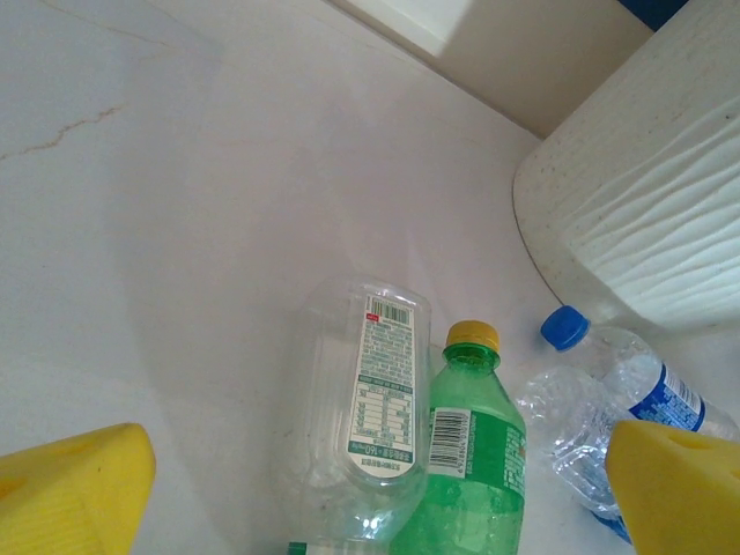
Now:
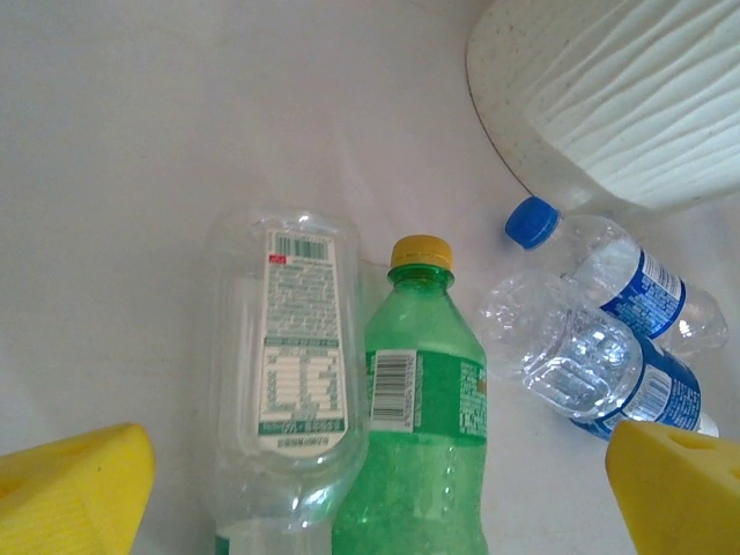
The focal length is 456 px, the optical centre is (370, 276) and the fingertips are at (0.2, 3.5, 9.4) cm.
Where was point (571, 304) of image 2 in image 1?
[600, 400]
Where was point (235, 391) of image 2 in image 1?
[331, 413]
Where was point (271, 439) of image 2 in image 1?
[357, 456]
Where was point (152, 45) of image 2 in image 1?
[279, 151]
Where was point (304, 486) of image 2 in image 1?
[377, 502]
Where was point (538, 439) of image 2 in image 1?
[566, 532]
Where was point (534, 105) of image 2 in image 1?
[571, 231]
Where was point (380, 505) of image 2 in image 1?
[431, 542]
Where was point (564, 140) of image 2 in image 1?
[595, 262]
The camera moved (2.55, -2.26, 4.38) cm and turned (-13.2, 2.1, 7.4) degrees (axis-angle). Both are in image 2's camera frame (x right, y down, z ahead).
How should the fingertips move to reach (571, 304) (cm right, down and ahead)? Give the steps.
Same point in image 1: (600, 400)
Lens distortion: small
With the camera's turn undone = (600, 400) rotated by (13.2, -2.1, -7.4) degrees = (580, 263)
Parallax in y = 263 - 304 = -41 px
Pixels from centre = 263 - 276 = -13 px
Depth = (focal length × move down - pixels from centre × move ahead) / parallax = (456 × (-2.26) - (-13) × 4.38) / (-41) = (-1030.56 - (-56.94)) / (-41) = -973.62 / (-41) = 23.7 cm
Right of the camera = (x - centre x) × depth / focal length = (571 - 370) × 23.7 / 456 = 10.4 cm
Down from the camera = (y - centre y) × depth / focal length = (304 - 276) × 23.7 / 456 = 1.5 cm
From the fingertips = (right, down, depth) - fingertips = (10.4, 1.5, 23.7) - (0.2, 3.5, 9.4) = (10.2, -2.0, 14.3) cm
Between the fingers? no
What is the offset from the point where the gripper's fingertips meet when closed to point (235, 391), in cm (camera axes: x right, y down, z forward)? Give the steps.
Same point in image 1: (331, 413)
Lens distortion: small
With the camera's turn undone = (331, 413) rotated by (13.2, -2.1, -7.4) degrees = (327, 309)
Parallax in x = 327 - 235 = 92 px
Pixels from centre = 327 - 370 = -43 px
Depth = (focal length × move right - pixels from centre × move ahead) / parallax = (456 × 2.55 - (-43) × 4.38) / 92 = (1162.8 - (-188.34)) / 92 = 1351.14 / 92 = 14.7 cm
Right of the camera = (x - centre x) × depth / focal length = (235 - 370) × 14.7 / 456 = -4.4 cm
Down from the camera = (y - centre y) × depth / focal length = (391 - 276) × 14.7 / 456 = 3.7 cm
From the fingertips = (right, down, depth) - fingertips = (-4.4, 3.7, 14.7) - (0.2, 3.5, 9.4) = (-4.6, 0.2, 5.3) cm
Between the fingers? no
